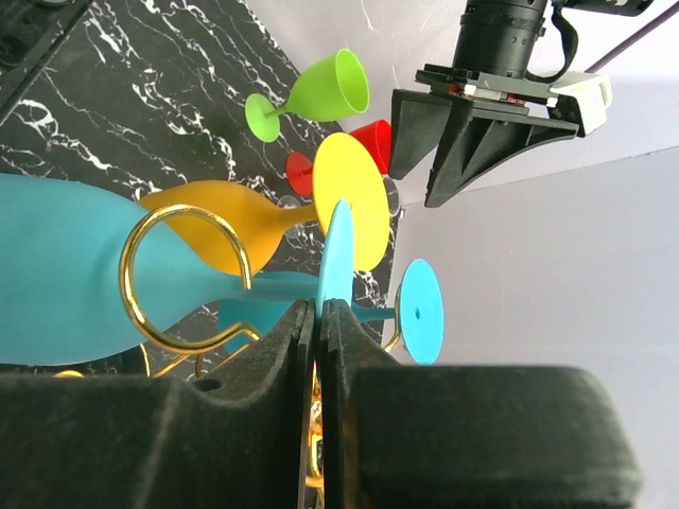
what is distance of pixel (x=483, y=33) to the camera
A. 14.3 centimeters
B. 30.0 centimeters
B.
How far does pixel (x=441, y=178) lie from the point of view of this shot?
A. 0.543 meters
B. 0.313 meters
B.
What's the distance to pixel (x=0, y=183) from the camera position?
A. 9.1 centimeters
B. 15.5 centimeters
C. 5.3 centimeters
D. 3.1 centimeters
B.
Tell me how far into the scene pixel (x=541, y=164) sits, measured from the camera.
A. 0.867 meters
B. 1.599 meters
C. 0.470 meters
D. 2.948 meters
A.
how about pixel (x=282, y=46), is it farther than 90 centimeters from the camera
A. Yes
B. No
B.
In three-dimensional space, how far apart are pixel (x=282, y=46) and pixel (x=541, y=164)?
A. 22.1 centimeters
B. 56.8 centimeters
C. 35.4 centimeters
B.
